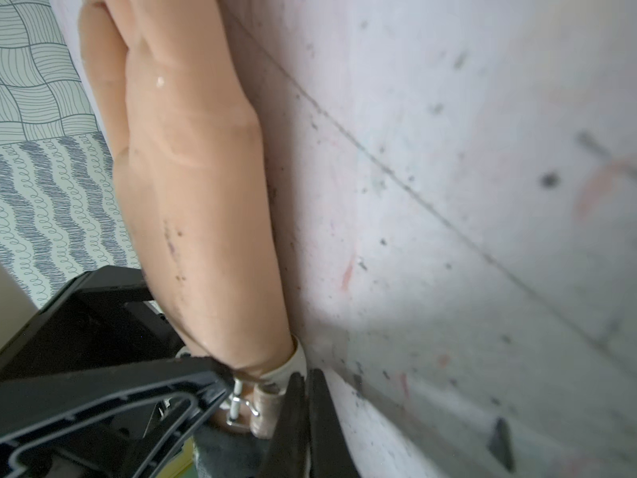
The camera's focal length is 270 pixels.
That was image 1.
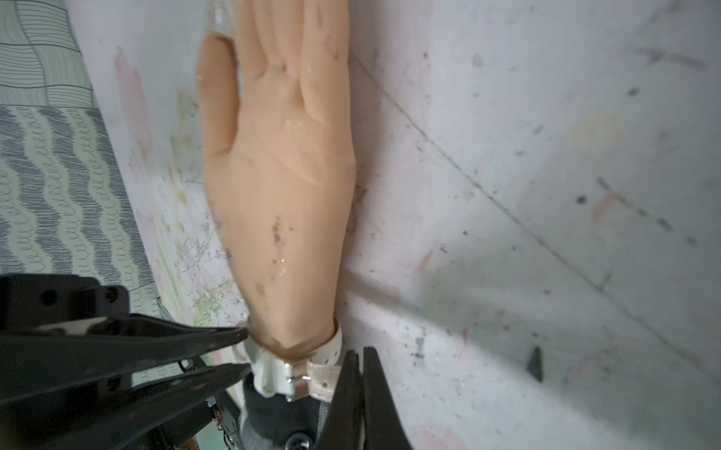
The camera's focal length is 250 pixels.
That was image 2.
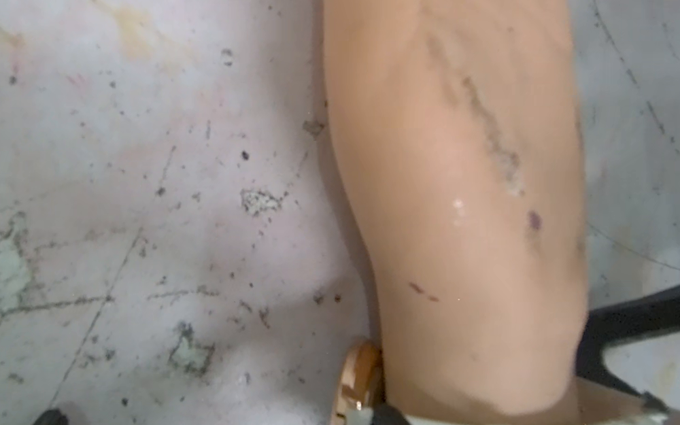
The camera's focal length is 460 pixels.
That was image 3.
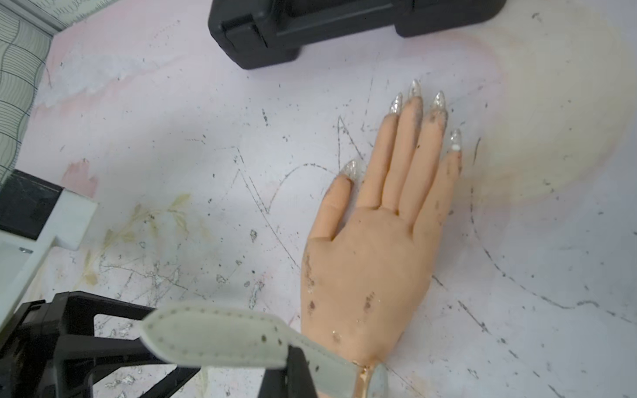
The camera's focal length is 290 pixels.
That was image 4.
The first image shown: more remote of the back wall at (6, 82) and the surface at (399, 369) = back wall at (6, 82)
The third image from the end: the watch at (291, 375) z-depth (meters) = 0.110
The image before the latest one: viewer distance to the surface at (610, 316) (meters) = 0.158
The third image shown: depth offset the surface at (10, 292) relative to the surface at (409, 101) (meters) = -0.024
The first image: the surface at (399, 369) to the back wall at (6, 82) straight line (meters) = 0.735
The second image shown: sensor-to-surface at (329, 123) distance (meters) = 0.082
